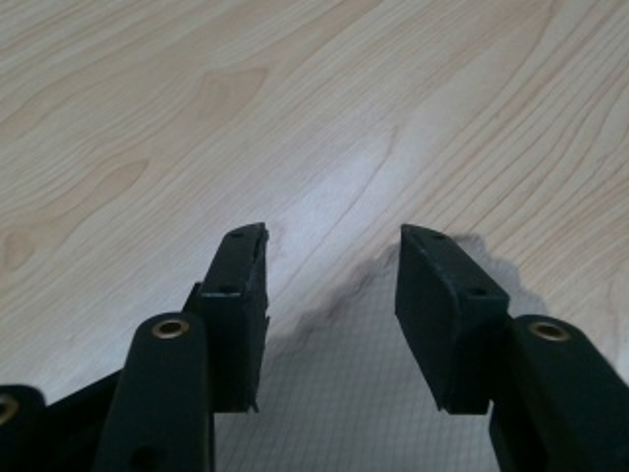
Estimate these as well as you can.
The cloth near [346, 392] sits 13.7 cm from the camera.
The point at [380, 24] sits 20.4 cm from the camera.
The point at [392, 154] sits 17.4 cm from the camera.
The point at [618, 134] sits 18.1 cm from the camera.
